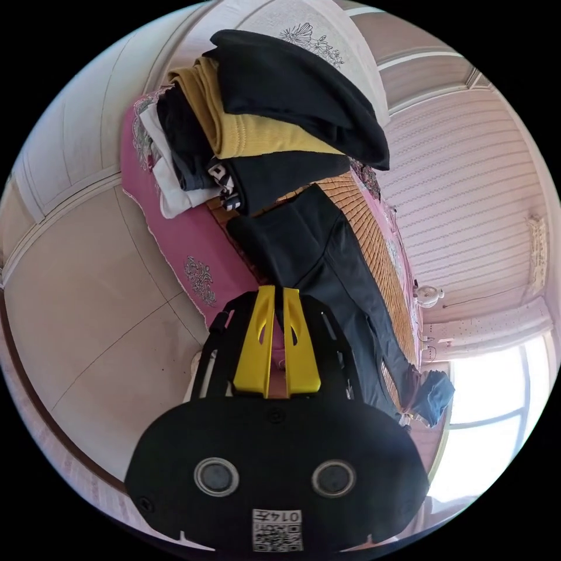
> Say the depth of the spot at pixel (221, 352). In cm, please. No need to be exact.
7 centimetres.
> Let me know the depth of the spot at pixel (225, 148). In cm, please. No need to be exact.
11 centimetres.
> which of the spot at pixel (411, 362) and the spot at pixel (142, 265) does the camera see from farther away
The spot at pixel (411, 362).
